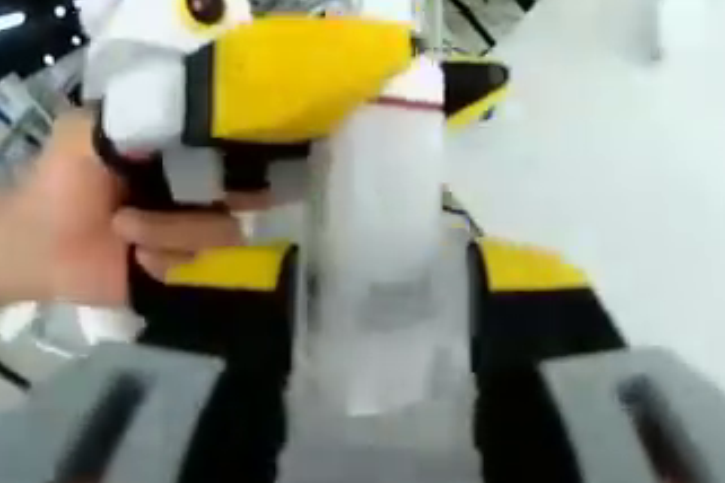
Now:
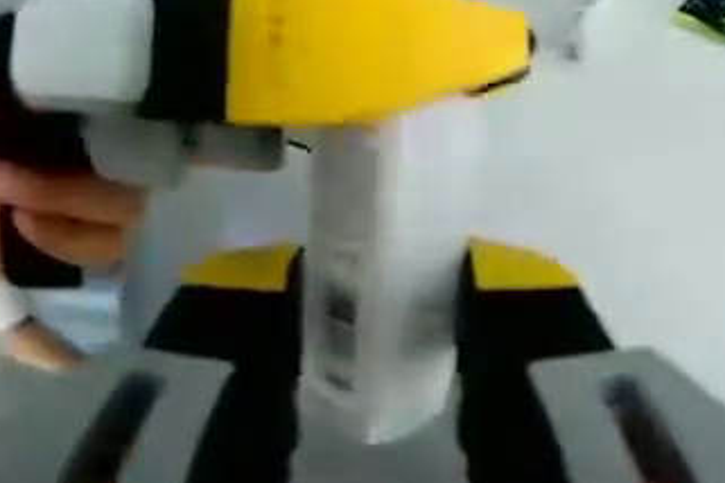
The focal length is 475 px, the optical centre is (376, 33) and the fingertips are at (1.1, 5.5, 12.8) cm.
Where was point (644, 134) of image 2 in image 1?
out of view
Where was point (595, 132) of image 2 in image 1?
[688, 122]
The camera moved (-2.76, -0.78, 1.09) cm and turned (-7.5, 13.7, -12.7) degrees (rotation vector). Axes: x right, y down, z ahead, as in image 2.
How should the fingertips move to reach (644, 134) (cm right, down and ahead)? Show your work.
Match in image 1: out of view, so can't triangulate
Depth by eye ≈ 30.6 cm
Right of the camera ≈ 19.9 cm
Down from the camera ≈ 7.5 cm
Offset = (right, down, depth) − fingertips = (19.9, 7.5, 30.6) − (1.1, 5.5, 12.8) = (18.8, 2.0, 17.8) cm
If I closed now, would that point be between the fingertips? no
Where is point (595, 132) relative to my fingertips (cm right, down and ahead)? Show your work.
Match in image 1: (688, 122)
Lens distortion: too large to triangulate
Depth by eye ≈ 33.0 cm
Right of the camera ≈ 16.7 cm
Down from the camera ≈ 7.5 cm
Offset = (right, down, depth) − fingertips = (16.7, 7.5, 33.0) − (1.1, 5.5, 12.8) = (15.6, 2.0, 20.2) cm
If I closed now, would that point be between the fingertips? no
